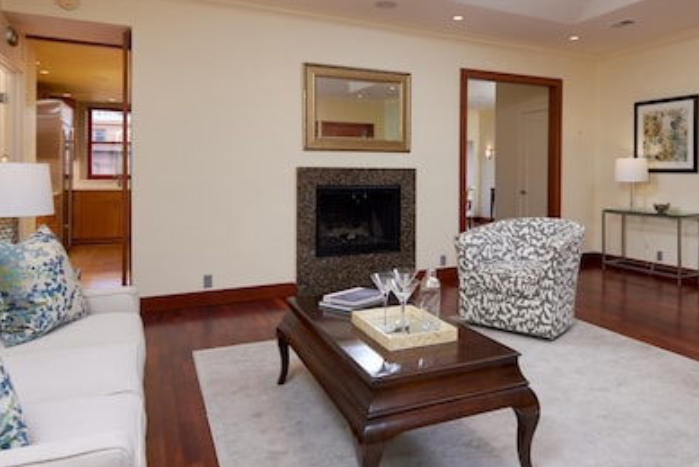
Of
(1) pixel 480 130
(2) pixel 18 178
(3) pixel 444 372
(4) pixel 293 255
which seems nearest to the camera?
(3) pixel 444 372

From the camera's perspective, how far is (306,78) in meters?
4.84

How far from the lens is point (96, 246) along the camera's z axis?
29.8ft

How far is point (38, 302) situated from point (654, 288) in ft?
16.1

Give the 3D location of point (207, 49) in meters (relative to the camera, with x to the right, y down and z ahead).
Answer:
(-1.16, -1.56, 4.57)

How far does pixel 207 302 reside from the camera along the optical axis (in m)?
4.80

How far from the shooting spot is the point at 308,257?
199 inches

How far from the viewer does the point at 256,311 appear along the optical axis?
459 cm

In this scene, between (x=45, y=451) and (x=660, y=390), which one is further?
(x=660, y=390)

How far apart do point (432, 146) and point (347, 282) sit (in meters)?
1.62

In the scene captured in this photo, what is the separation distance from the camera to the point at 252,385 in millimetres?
3077

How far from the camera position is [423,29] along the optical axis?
5166mm

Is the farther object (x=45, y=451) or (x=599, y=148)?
(x=599, y=148)

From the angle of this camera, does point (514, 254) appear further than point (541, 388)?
Yes

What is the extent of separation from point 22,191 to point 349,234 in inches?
112

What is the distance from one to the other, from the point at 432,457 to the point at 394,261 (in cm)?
316

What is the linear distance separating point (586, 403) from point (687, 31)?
4242 mm

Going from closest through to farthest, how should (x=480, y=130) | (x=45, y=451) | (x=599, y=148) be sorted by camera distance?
(x=45, y=451) < (x=599, y=148) < (x=480, y=130)

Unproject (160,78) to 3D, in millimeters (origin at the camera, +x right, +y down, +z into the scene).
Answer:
(-1488, -1267, 4466)

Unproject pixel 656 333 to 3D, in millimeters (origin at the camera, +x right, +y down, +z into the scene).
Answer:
(2196, 715, 3608)

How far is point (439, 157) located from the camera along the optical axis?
5423mm

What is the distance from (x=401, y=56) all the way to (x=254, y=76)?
4.83 feet

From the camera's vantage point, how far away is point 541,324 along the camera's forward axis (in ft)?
11.5
